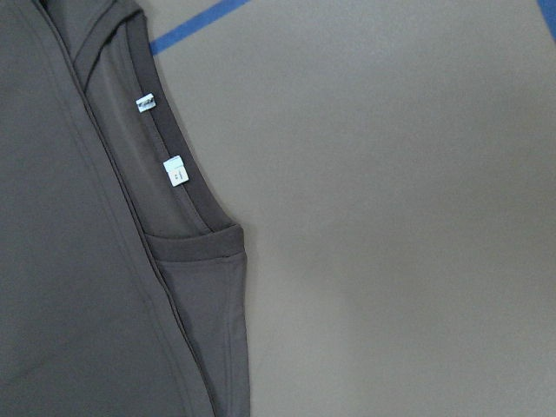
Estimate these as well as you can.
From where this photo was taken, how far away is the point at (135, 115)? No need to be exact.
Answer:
Roughly 11in from the viewpoint.
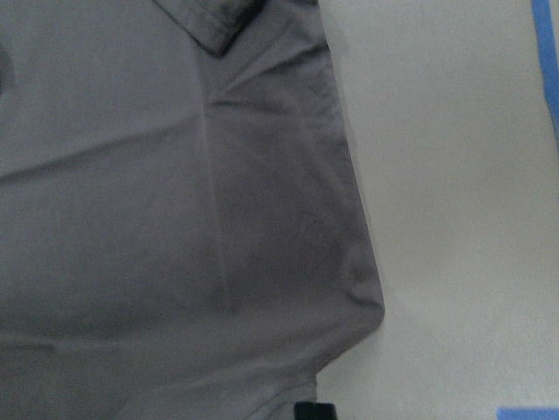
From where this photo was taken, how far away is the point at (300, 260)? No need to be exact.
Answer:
Roughly 12in from the viewpoint.
